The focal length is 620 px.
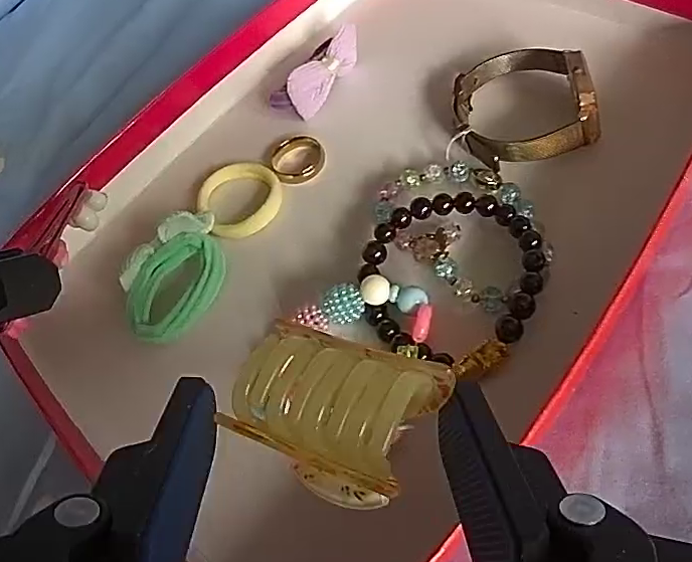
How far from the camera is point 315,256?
0.224 m

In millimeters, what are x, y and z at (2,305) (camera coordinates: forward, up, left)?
(167, -9, 103)

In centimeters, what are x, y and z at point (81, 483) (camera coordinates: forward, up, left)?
(20.3, -7.5, 9.5)

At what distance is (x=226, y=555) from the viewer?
0.170m

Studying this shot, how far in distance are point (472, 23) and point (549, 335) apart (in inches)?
6.73

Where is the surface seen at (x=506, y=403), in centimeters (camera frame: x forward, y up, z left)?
(17.1, -3.5, -4.6)

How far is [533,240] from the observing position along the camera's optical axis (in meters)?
0.189

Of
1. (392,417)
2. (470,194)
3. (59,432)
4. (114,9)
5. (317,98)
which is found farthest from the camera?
(114,9)

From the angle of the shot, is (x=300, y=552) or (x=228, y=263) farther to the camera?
(x=228, y=263)

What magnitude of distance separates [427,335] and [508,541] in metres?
0.116

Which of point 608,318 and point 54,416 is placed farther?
point 54,416

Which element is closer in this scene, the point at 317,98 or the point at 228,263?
the point at 228,263

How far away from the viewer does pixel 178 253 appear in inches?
8.98

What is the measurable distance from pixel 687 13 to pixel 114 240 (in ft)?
0.896

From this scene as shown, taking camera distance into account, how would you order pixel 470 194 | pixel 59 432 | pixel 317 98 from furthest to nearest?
pixel 317 98, pixel 470 194, pixel 59 432

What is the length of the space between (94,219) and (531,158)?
0.610ft

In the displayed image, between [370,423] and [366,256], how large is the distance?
0.108m

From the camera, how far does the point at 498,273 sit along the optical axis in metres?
0.195

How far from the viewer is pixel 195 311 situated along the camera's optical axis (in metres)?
0.219

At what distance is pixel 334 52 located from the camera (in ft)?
0.846

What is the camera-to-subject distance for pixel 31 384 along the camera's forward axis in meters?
0.196

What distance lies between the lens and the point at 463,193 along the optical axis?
0.683ft
